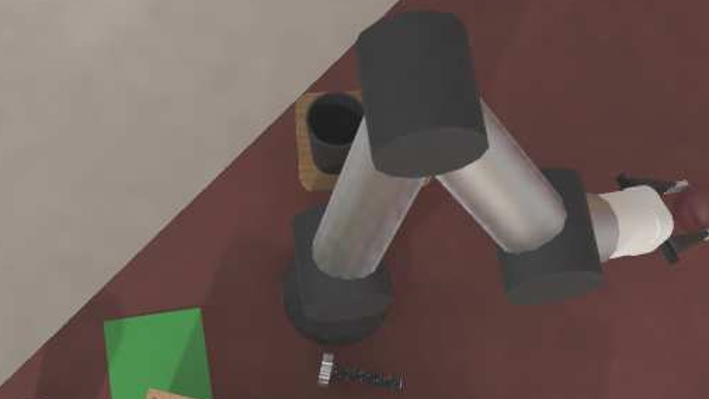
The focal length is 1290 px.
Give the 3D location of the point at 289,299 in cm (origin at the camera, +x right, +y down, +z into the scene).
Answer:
(-7.2, 11.2, 144.3)

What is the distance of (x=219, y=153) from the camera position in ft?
7.470

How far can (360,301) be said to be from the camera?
4.419ft

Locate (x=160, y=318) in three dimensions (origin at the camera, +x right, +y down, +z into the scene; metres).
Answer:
(-0.218, 0.134, 1.459)

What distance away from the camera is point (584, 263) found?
1.155m

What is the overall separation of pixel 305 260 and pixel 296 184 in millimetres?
202

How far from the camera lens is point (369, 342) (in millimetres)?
1466

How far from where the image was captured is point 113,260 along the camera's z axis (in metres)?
2.188

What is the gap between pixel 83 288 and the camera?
2166 mm

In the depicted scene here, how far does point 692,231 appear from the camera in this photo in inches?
54.11

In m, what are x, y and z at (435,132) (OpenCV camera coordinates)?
(0.062, -0.051, 0.984)

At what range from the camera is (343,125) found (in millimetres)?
1429

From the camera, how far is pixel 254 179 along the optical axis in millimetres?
1536
